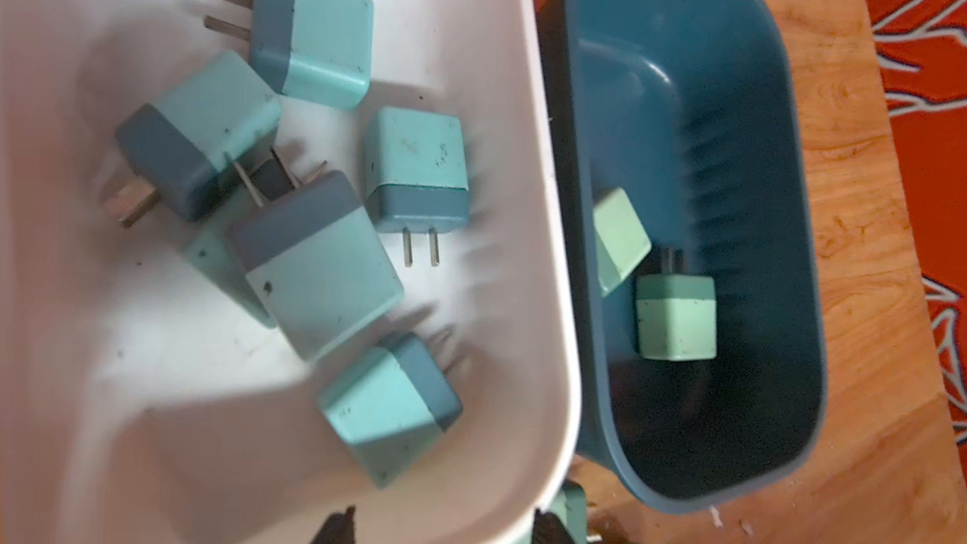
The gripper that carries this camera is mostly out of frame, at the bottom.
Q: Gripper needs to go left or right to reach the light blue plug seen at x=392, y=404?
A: left
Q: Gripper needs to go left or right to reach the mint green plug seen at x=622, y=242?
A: right
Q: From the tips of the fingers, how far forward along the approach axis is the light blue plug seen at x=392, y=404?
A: roughly 6.9 centimetres
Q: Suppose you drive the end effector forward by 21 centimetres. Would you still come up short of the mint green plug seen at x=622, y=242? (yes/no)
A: no
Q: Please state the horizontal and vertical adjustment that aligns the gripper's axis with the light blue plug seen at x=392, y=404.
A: left 1.7 centimetres; down 2.7 centimetres
